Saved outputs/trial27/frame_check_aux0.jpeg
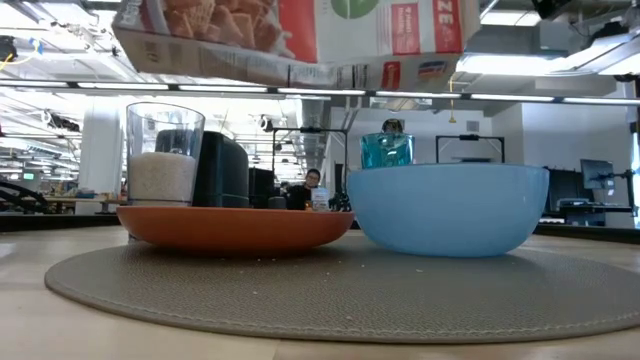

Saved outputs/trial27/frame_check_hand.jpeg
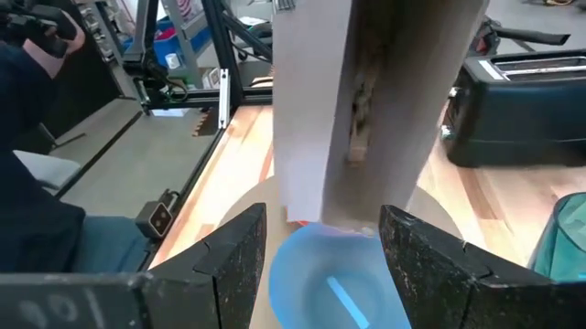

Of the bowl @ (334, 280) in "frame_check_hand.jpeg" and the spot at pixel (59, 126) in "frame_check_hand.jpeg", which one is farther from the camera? The spot at pixel (59, 126) in "frame_check_hand.jpeg".
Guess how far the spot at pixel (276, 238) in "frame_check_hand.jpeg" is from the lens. 46.8 cm.
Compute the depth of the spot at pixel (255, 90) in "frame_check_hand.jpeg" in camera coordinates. 86.4 cm.
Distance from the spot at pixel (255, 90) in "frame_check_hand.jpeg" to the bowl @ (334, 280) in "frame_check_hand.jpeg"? 62.1 cm.
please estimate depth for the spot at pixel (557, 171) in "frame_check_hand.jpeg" 50.7 cm.
